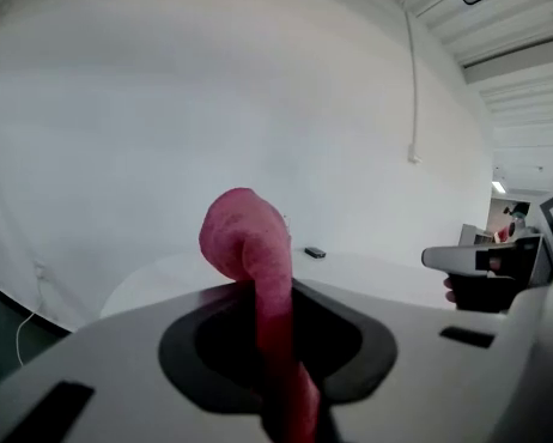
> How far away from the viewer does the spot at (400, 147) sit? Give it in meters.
About 0.769 meters from the camera.
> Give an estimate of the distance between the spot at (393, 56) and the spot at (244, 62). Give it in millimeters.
I get 845 millimeters.
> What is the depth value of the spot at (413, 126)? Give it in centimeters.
77.2 centimeters or so.
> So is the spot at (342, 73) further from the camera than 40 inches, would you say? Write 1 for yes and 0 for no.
0
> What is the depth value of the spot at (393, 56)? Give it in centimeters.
Somewhere near 64.5 centimeters.
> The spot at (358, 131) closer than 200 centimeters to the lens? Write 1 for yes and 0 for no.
1
